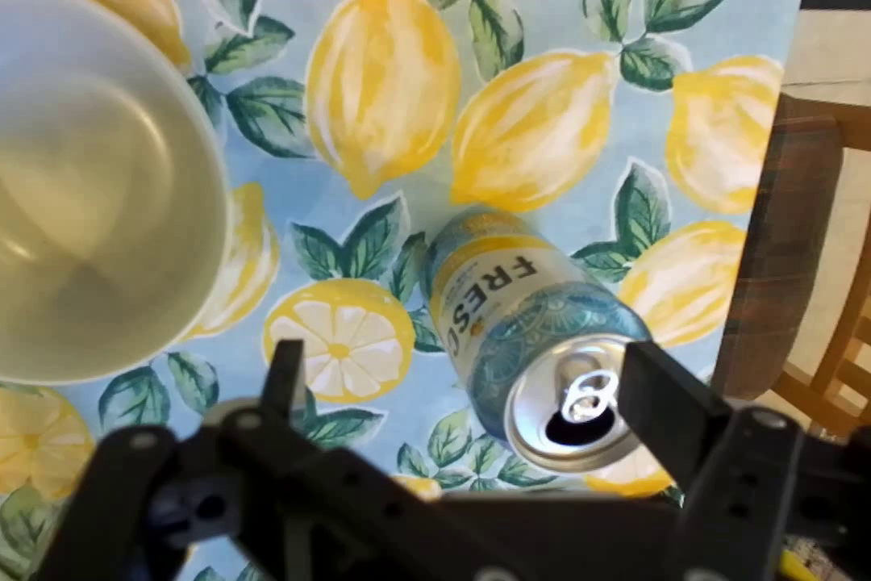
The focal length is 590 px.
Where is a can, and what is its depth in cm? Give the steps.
Position in the image: (535, 328)
Opposite edges: (477, 415), (590, 276)
Span in the image = √((590 - 477)² + (415 - 276)²) = 179 px
Actual span ≈ 6.3 cm
Distance = focal length · actual span / span in the image = 590 · 6.3 / 179 = 20.8 cm
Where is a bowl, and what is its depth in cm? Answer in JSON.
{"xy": [34, 196], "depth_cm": 25.9}
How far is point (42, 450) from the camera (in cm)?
31.9
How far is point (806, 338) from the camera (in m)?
0.756
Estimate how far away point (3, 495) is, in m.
0.328
